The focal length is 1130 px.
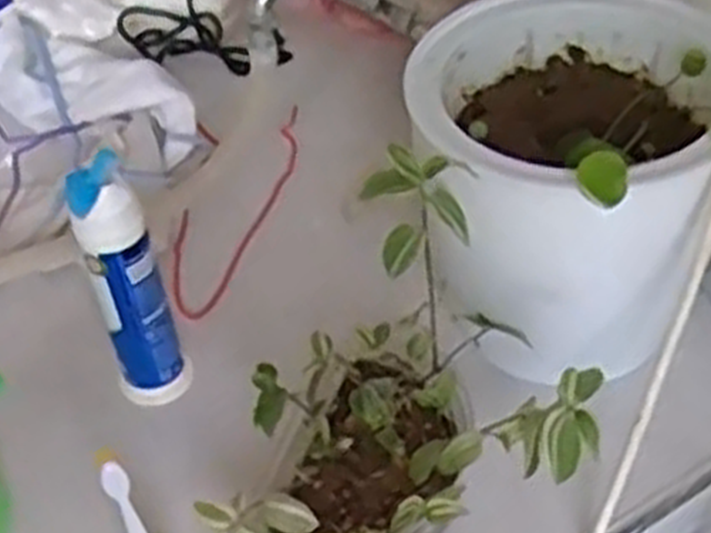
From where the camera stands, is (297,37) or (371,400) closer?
(371,400)

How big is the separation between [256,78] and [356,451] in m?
0.280

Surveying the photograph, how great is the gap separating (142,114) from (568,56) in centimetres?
32.7

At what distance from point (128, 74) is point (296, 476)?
14.52 inches

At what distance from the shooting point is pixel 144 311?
0.641 m

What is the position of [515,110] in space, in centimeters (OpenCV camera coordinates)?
(9.2, -9.1, 66.2)

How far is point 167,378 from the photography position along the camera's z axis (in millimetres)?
677

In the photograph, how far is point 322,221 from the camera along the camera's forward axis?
0.791m

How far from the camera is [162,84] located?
2.734ft

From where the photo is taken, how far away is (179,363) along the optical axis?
0.694m

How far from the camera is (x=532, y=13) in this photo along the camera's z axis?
0.659 metres

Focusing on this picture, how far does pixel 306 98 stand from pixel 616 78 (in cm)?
29.5

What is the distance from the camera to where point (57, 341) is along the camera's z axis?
0.749 metres

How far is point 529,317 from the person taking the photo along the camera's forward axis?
629 millimetres

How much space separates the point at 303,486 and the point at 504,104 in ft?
0.821

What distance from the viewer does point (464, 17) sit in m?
0.647

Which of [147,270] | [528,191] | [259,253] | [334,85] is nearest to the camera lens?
[528,191]

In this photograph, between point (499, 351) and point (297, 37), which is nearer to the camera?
point (499, 351)

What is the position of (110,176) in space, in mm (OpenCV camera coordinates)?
(-129, -47, 595)

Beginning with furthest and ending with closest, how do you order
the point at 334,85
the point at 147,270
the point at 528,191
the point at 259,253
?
1. the point at 334,85
2. the point at 259,253
3. the point at 147,270
4. the point at 528,191

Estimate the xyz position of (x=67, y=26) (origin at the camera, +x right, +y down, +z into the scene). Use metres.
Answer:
(-0.255, -0.213, 0.999)

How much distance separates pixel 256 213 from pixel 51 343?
0.553 ft

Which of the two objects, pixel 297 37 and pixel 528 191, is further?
pixel 297 37
